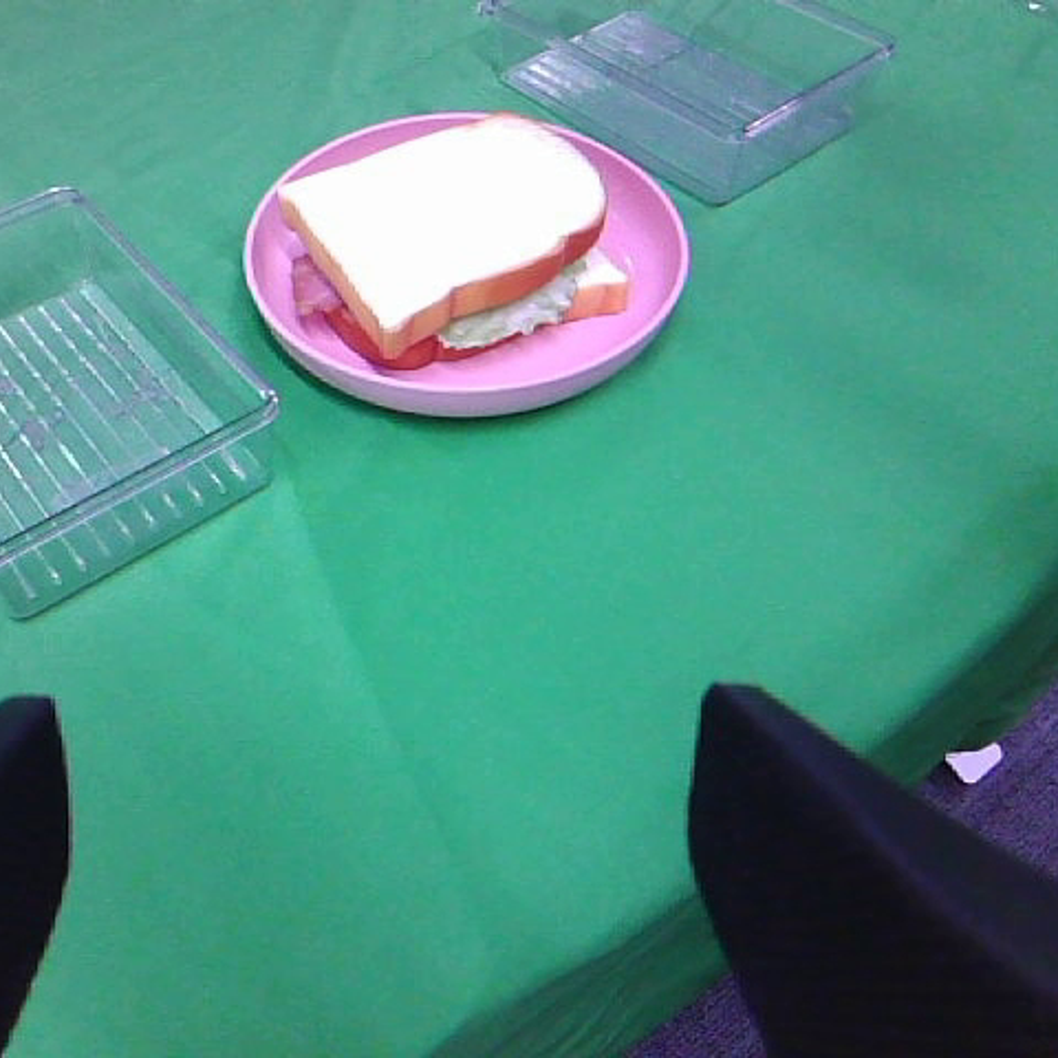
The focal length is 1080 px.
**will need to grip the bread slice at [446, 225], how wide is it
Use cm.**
approximately 13.7 centimetres

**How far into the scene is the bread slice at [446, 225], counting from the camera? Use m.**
approximately 0.491 metres

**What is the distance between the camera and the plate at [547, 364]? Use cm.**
approximately 50.1 centimetres

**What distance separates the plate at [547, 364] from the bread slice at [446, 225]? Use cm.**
approximately 7.8 centimetres

